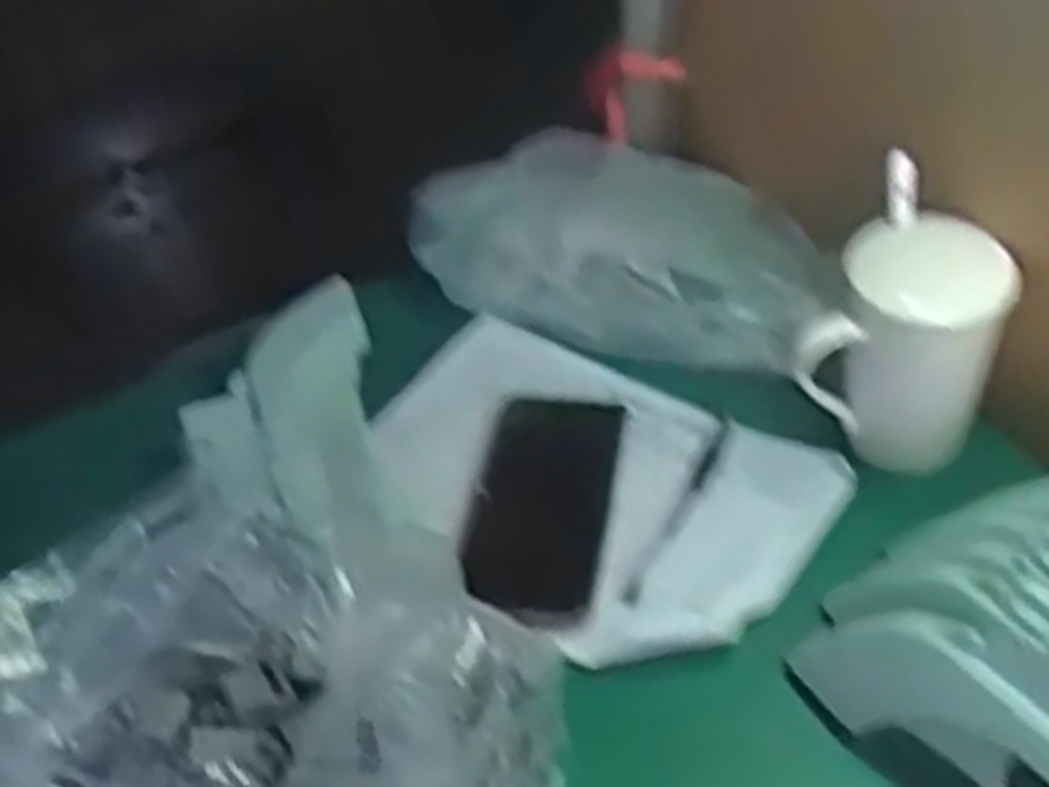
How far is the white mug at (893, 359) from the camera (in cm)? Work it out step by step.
Opposite edges: (955, 217), (864, 461)
Actual span parallel to the image plane ~ 14.0 cm
Span in the image = sqrt((955 - 864)**2 + (461 - 217)**2) = 260 px
Focal length ~ 1330 px
Depth = focal length * actual span / span in the image = 1330 * 14.0 / 260 = 71.6 cm
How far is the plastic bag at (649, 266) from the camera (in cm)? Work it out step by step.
Opposite edges: (415, 190), (831, 310)
Actual span parallel to the image plane ~ 27.3 cm
Span in the image = sqrt((831 - 415)**2 + (310 - 190)**2) = 433 px
Depth = focal length * actual span / span in the image = 1330 * 27.3 / 433 = 83.9 cm
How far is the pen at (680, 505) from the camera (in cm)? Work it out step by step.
Opposite edges: (729, 424), (625, 603)
Actual span parallel to the image plane ~ 11.4 cm
Span in the image = sqrt((729 - 625)**2 + (603 - 424)**2) = 207 px
Depth = focal length * actual span / span in the image = 1330 * 11.4 / 207 = 73.2 cm
